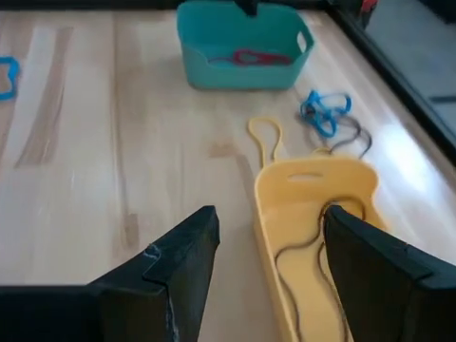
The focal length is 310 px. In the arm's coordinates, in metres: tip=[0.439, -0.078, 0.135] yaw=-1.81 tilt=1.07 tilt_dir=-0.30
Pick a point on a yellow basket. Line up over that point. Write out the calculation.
Yellow basket: pixel (318, 205)
Spot straight below the gripper: (238, 325)
Error right in the picture ≈ 0.069 m
Error up in the picture ≈ 0.099 m
Picture right, in the arm's axes = (cos(yaw), sin(yaw)) = (cos(-1.81), sin(-1.81)) = (-0.237, -0.972)
Picture up, in the arm's axes = (-sin(yaw), cos(yaw)) = (0.972, -0.237)
Move = error right × picture right + error up × picture up = 0.069 × (-0.237, -0.972) + 0.099 × (0.972, -0.237) = (0.080, -0.091) m
New position = tip + move = (0.439, -0.078) + (0.080, -0.091) = (0.519, -0.169) m
Length of the move = √(0.080² + (-0.091)²) = 0.121 m
Lined up before the move (within 0.02 m)? 0.121 ≥ 0.02, so no
